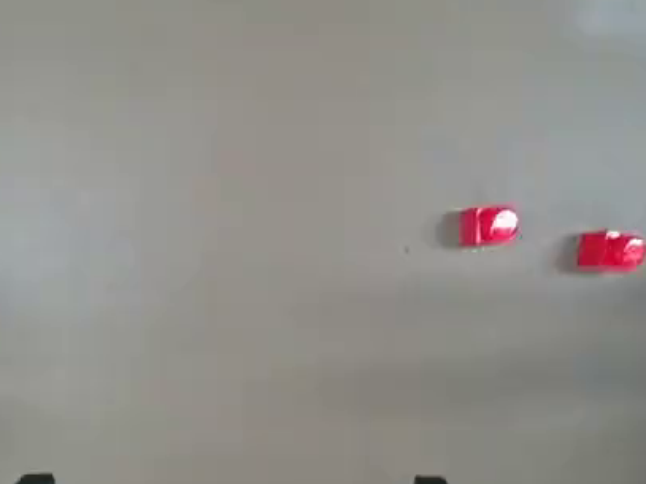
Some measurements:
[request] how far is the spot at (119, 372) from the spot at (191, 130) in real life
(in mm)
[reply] 223 millimeters.
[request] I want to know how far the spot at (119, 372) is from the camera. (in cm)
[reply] 52.7 centimeters.
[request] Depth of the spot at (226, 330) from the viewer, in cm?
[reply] 54.1 centimeters.
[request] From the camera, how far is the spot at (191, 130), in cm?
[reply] 54.5 centimeters.
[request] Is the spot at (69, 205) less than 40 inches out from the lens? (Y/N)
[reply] Y.
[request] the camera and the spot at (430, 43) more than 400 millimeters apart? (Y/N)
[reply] Y.
